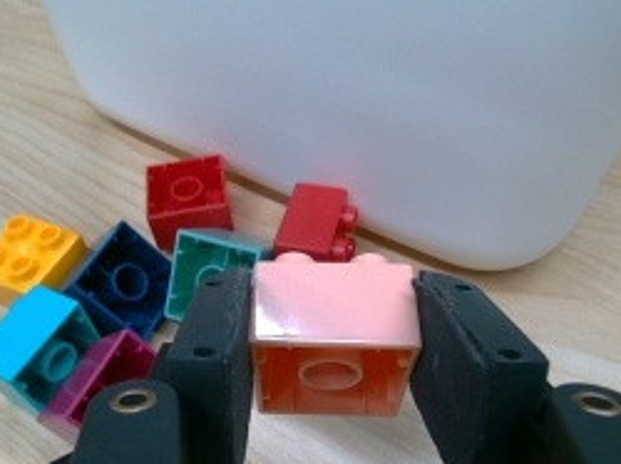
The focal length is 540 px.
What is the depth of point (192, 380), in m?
0.075
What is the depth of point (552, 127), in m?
0.141
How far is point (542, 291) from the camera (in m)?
0.196
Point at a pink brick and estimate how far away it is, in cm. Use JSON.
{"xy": [334, 338], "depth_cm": 9.8}
